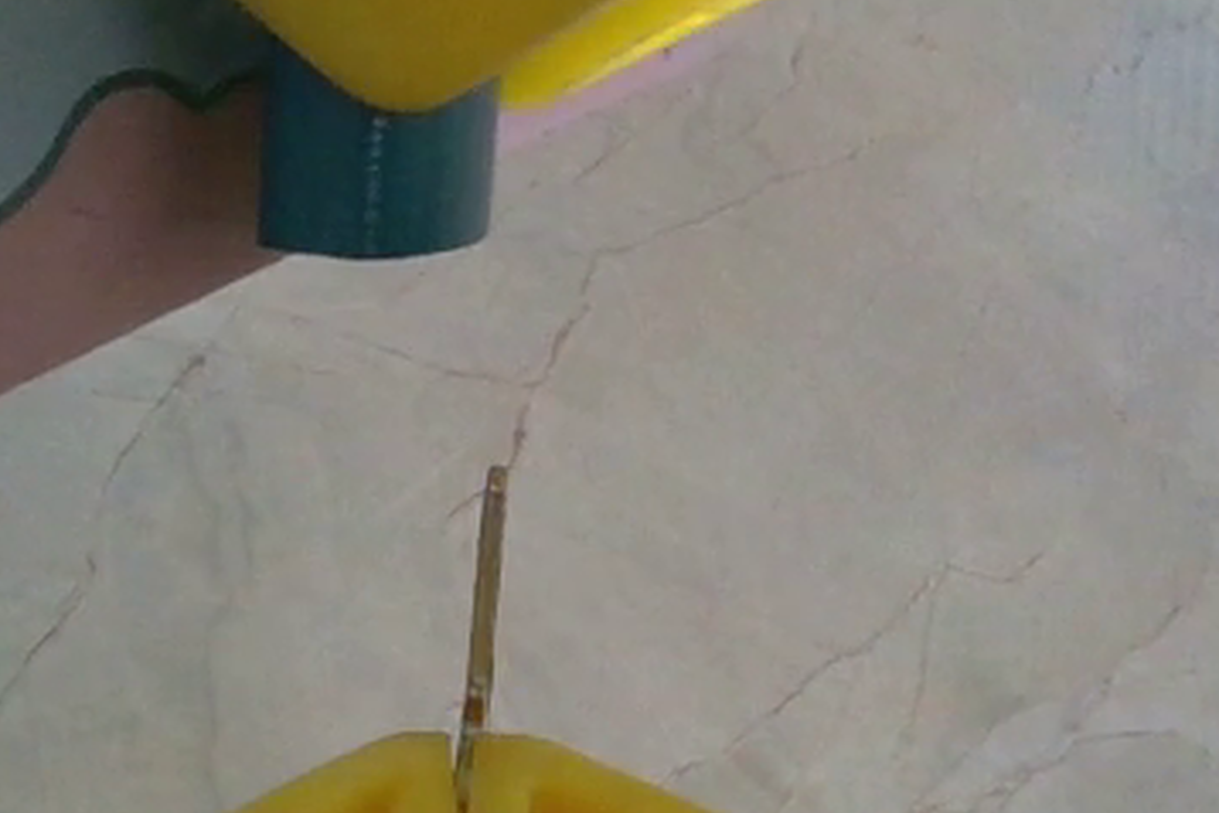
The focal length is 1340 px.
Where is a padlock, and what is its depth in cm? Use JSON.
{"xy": [369, 164], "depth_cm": 6.8}
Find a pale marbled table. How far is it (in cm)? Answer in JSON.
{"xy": [1023, 440], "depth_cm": 27.4}
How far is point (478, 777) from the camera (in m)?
0.08
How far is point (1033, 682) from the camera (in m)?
0.24
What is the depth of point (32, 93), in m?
0.06
